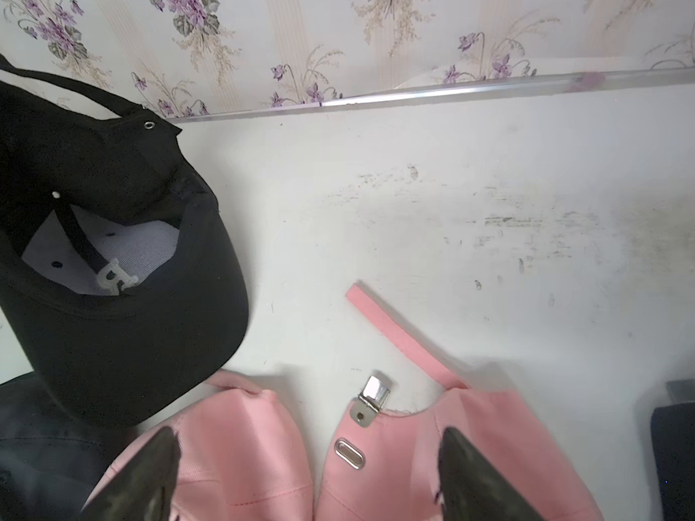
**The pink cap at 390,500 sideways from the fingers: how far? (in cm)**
Right: 6.0 cm

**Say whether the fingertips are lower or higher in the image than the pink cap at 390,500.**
Higher

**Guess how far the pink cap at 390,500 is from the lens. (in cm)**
Around 23.2 cm

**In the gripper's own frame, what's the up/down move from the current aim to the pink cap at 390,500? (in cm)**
Down: 15.8 cm

